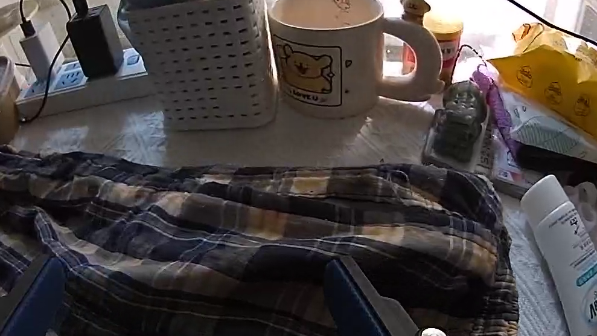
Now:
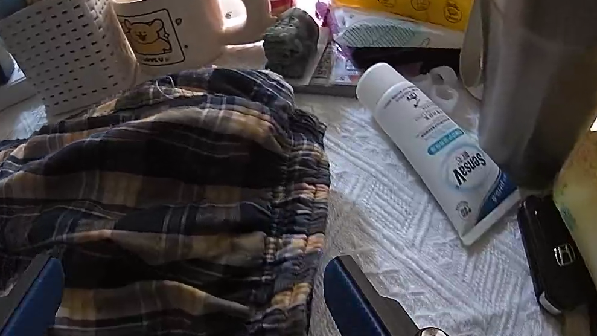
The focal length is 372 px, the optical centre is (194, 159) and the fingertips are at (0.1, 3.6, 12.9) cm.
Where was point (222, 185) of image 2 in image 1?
[431, 310]
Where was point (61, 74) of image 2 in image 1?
[198, 88]
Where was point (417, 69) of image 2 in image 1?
[566, 178]
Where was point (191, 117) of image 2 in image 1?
[439, 248]
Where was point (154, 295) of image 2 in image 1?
out of view
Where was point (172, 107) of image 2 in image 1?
[411, 223]
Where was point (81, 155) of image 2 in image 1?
[299, 264]
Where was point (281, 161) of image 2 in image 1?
[487, 291]
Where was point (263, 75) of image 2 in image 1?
[484, 185]
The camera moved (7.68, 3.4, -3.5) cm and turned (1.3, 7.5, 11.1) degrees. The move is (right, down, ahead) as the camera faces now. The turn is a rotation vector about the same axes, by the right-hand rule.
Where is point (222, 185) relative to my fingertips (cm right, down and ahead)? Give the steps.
In image 1: (431, 310)
Lens distortion: too large to triangulate
Depth: about 15.7 cm
Right of the camera = (x - centre x) * depth / focal length = (222 - 194) * 15.7 / 372 = 1.2 cm
Down from the camera = (y - centre y) * depth / focal length = (185 - 159) * 15.7 / 372 = 1.1 cm
Offset = (right, down, depth) - fingertips = (1.2, 1.1, 15.7) - (0.1, 3.6, 12.9) = (1.1, -2.5, 2.8) cm
Between the fingers? no
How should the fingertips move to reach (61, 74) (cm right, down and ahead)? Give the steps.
In image 1: (198, 88)
Lens distortion: too large to triangulate
Depth: about 31.8 cm
Right of the camera: about -12.1 cm
Down from the camera: about -7.8 cm
Offset = (right, down, depth) - fingertips = (-12.1, -7.8, 31.8) - (0.1, 3.6, 12.9) = (-12.2, -11.4, 18.9) cm
Between the fingers? no
